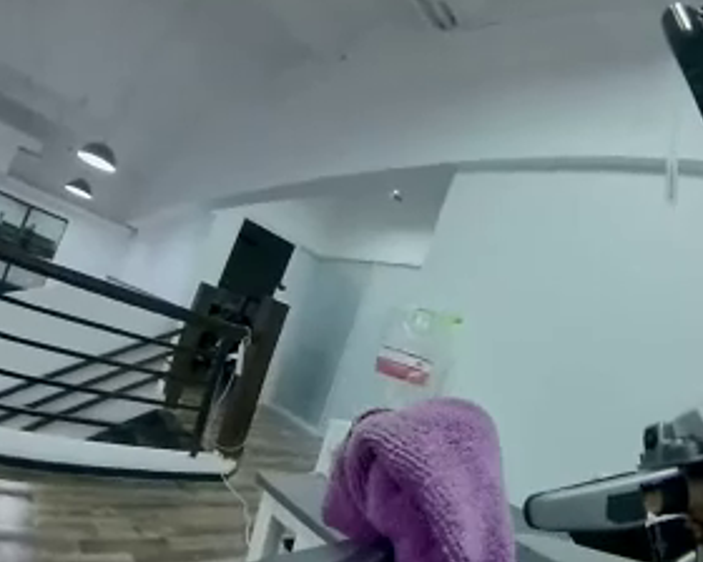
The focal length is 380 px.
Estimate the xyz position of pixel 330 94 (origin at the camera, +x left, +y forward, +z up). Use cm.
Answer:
(21.5, 318.4, 156.9)

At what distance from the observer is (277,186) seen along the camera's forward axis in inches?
125.85

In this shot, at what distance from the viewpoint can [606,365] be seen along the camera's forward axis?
1.023 metres

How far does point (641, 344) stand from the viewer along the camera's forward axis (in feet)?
3.178

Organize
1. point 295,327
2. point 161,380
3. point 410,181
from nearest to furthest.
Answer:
point 410,181 < point 161,380 < point 295,327

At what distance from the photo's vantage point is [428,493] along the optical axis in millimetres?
77

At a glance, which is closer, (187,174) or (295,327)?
(187,174)

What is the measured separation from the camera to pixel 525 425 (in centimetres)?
112.2

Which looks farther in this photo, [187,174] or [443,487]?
[187,174]

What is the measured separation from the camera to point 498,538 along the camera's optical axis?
0.072 m

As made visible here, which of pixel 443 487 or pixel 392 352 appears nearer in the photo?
pixel 443 487

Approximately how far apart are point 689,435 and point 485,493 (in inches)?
8.73

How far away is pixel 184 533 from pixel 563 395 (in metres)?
1.828

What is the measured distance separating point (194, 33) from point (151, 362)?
10.222 ft

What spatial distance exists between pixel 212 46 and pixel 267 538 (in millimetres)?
4260

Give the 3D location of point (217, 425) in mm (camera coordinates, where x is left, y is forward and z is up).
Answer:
(970, 2545, -970)

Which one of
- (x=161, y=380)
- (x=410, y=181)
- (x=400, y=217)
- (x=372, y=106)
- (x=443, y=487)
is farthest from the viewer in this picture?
(x=400, y=217)

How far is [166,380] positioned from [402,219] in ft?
9.877

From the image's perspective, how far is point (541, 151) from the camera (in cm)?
154.0

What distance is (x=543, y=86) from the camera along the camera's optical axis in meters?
1.696

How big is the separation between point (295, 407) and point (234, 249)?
2.165m

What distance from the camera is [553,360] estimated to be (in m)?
1.157

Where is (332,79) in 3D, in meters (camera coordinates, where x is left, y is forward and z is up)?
(0.210, 3.293, 1.768)
